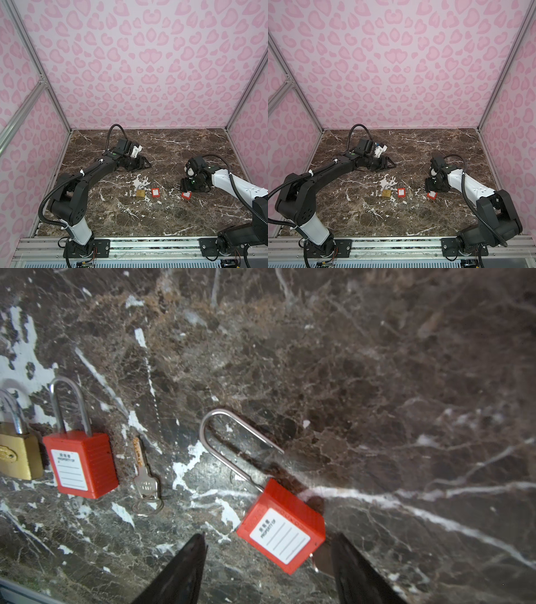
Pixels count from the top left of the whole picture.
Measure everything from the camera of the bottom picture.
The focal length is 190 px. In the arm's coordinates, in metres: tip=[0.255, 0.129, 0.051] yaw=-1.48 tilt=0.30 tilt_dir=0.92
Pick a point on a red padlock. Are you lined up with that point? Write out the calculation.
Red padlock: pixel (280, 527)
Where the gripper would land: (272, 514)
Gap right in the image ≈ 0.005 m
Gap up in the image ≈ -0.008 m
Image right, in the arm's axes = (cos(yaw), sin(yaw)) = (cos(-1.48), sin(-1.48)) = (0.091, -0.996)
Image up, in the arm's axes = (-sin(yaw), cos(yaw)) = (0.996, 0.091)
Move = gap right × image right + gap up × image up = 0.005 × (0.091, -0.996) + (-0.008) × (0.996, 0.091) = (-0.008, -0.006) m
Target = tip + move = (0.255, 0.129) + (-0.008, -0.006) = (0.247, 0.123) m
Distance to move = √((-0.008)² + (-0.006)²) = 0.010 m
Lined up (within 0.02 m)? 0.010 < 0.02, so yes
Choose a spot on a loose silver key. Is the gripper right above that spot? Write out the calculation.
Loose silver key: pixel (144, 471)
Where the gripper would land: (272, 514)
Gap right in the image ≈ -0.109 m
Gap up in the image ≈ 0.009 m
Image right, in the arm's axes = (cos(yaw), sin(yaw)) = (cos(-1.48), sin(-1.48)) = (0.091, -0.996)
Image up, in the arm's axes = (-sin(yaw), cos(yaw)) = (0.996, 0.091)
Move = gap right × image right + gap up × image up = -0.109 × (0.091, -0.996) + 0.009 × (0.996, 0.091) = (-0.001, 0.109) m
Target = tip + move = (0.255, 0.129) + (-0.001, 0.109) = (0.254, 0.238) m
Distance to move = √((-0.001)² + 0.109²) = 0.109 m
Lined up (within 0.02 m)? 0.109 ≥ 0.02, so no
